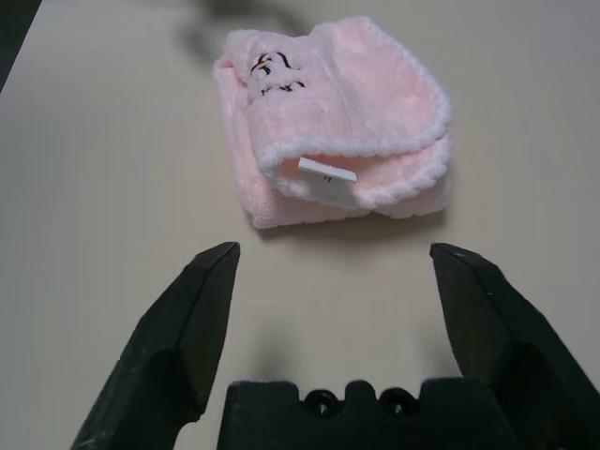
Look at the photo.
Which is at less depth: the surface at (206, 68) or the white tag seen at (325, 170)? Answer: the white tag seen at (325, 170)
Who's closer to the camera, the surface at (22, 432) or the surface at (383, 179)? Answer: the surface at (22, 432)
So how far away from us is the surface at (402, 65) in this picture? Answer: 216 mm
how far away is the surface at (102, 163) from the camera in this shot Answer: 207 mm
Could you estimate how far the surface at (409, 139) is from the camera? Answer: 184 mm
